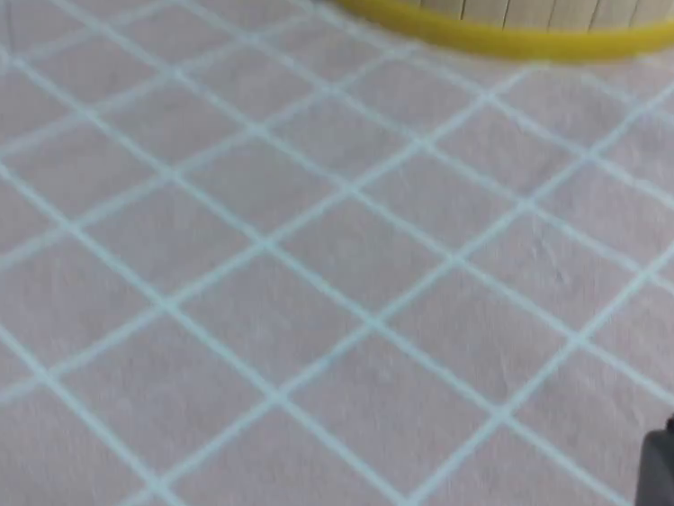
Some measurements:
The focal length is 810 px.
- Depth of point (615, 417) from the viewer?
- 225 millimeters from the camera.
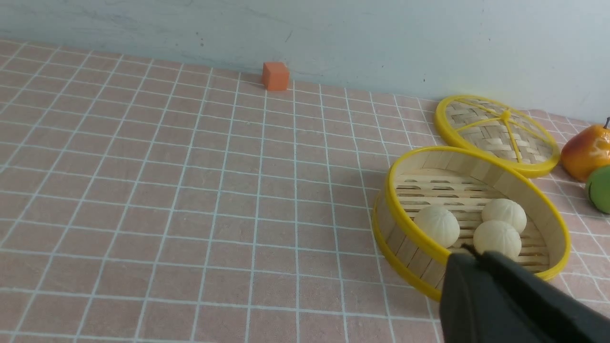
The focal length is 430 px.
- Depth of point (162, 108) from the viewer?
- 635 millimeters from the camera.
